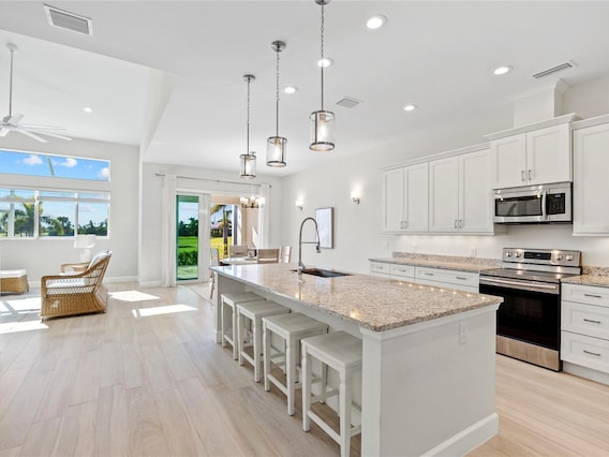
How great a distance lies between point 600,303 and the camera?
8.70ft

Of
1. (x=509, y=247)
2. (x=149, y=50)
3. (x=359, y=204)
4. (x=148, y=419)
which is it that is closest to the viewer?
(x=148, y=419)

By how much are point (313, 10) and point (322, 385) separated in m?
2.63

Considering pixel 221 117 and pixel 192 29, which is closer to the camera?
pixel 192 29

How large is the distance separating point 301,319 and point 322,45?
7.15 feet

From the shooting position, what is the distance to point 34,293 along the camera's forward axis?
6062 millimetres

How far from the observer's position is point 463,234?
3.98 metres

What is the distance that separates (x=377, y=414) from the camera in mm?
1480

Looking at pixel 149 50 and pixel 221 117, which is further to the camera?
pixel 221 117

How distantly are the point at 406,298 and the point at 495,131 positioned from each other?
3.05 metres

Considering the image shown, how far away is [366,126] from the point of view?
4.44m

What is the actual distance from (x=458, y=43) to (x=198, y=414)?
3.44m

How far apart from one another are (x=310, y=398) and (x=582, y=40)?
11.1 ft

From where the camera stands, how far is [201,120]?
14.0ft

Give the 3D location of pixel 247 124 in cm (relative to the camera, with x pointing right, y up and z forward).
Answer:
(-82, 148, 442)

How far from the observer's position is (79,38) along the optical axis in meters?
2.40

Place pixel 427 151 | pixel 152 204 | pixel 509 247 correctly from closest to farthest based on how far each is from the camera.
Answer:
1. pixel 509 247
2. pixel 427 151
3. pixel 152 204

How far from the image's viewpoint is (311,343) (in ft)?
6.34

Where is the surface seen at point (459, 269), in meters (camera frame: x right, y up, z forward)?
(1.78, -0.47, 3.60)

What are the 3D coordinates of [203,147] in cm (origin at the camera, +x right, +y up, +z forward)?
(-185, 148, 563)

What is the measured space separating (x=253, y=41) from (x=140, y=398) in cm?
293

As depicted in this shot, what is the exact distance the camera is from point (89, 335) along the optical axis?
3.79 meters

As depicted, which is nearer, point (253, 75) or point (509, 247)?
point (253, 75)
